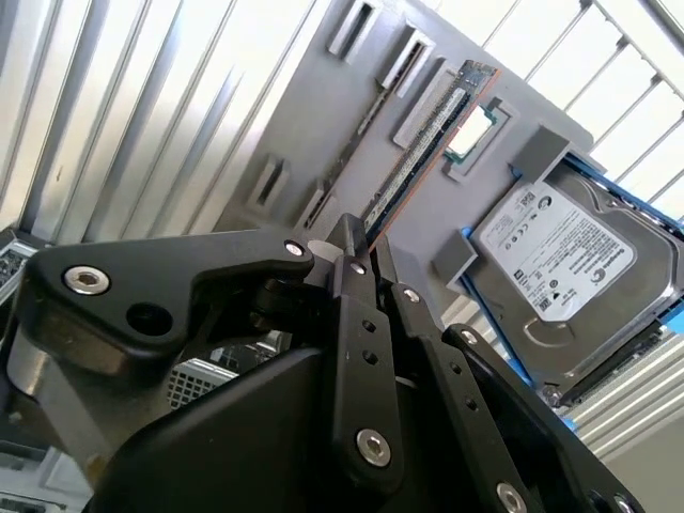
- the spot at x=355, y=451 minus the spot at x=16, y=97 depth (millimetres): -200
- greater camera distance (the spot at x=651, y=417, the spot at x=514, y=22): spot at x=651, y=417
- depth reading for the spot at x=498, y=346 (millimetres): 408
